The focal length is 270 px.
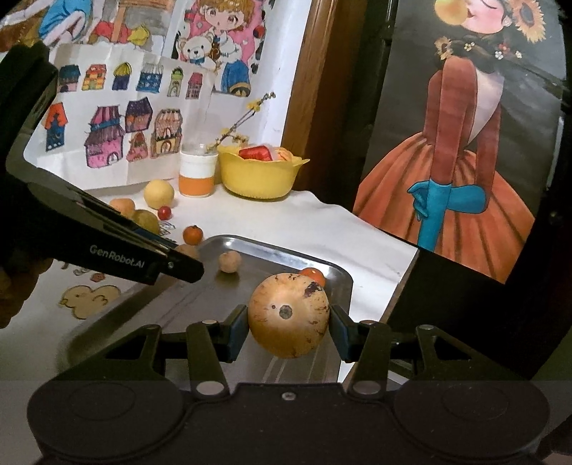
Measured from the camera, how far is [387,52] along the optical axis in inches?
25.34

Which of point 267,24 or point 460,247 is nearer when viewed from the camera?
point 267,24

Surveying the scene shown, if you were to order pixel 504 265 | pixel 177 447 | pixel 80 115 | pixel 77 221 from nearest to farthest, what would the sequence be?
pixel 177 447 < pixel 77 221 < pixel 80 115 < pixel 504 265

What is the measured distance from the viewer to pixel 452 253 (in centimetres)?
74.5

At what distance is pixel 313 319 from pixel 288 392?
7.8 centimetres

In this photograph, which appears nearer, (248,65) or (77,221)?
(77,221)

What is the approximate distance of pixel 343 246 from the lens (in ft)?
1.534

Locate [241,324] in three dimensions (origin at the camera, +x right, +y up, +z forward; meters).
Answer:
(-0.023, -0.037, 0.122)

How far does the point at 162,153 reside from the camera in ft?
1.599

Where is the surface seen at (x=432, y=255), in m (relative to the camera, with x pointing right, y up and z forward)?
(0.468, -0.029, 0.784)

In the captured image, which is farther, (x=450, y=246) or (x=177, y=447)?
(x=450, y=246)

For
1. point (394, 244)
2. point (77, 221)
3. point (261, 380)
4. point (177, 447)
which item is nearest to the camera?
point (177, 447)

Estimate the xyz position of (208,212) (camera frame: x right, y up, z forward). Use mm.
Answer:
(-153, 66, 489)

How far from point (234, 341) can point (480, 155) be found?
0.838 meters

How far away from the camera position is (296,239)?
1.495 feet

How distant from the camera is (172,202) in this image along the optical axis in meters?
0.499

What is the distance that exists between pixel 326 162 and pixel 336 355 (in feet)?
2.291

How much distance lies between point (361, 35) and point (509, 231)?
78.8 cm

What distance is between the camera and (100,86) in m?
0.306

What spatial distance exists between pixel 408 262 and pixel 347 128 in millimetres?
538

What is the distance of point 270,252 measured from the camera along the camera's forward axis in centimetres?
37.4

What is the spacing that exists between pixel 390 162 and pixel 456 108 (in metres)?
0.288

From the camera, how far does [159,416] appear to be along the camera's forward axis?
4.2 cm
